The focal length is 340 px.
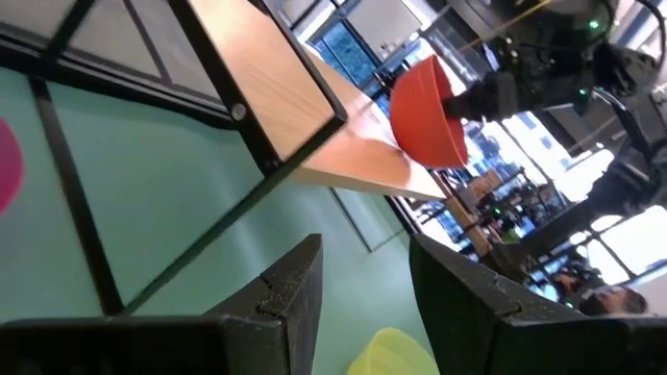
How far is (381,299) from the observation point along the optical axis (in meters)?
0.482

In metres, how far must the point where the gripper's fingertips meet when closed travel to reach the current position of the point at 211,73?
0.114

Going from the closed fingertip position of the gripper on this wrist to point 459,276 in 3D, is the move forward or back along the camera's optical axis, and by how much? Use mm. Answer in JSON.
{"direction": "back", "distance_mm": 35}

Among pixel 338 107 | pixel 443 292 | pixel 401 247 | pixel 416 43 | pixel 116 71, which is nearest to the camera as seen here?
pixel 443 292

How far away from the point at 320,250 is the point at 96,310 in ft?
0.627

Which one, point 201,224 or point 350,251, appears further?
point 350,251

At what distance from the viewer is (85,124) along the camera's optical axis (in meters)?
0.287

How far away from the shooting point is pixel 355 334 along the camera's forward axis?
38.3 centimetres

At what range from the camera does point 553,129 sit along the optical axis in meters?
2.821

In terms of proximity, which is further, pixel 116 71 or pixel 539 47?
pixel 539 47

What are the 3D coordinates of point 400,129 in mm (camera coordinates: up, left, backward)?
(73, -77, -406)

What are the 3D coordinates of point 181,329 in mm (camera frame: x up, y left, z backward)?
(-14, 16, -35)

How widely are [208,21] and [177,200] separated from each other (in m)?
0.184

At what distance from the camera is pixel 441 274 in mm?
82

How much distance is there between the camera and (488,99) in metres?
0.431

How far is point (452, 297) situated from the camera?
0.249ft

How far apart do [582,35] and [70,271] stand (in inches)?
21.48

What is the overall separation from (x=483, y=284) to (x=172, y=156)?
344mm

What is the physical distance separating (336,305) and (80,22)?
1.143ft

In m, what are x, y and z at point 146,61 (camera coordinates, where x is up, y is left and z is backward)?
(0.151, 0.222, -0.391)

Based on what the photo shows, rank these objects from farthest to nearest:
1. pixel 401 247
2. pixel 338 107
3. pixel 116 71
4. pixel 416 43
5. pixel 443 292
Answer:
pixel 416 43, pixel 401 247, pixel 116 71, pixel 338 107, pixel 443 292

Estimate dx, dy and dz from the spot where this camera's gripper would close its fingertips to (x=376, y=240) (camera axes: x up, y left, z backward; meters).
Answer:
(-0.071, -0.064, -0.506)

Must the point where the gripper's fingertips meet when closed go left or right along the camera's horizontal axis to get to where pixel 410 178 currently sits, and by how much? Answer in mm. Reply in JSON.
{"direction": "right", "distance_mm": 71}

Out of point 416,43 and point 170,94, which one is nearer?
point 170,94

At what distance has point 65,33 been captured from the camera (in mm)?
249

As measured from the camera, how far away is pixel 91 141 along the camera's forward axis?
281 mm

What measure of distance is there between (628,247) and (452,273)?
11.331 ft
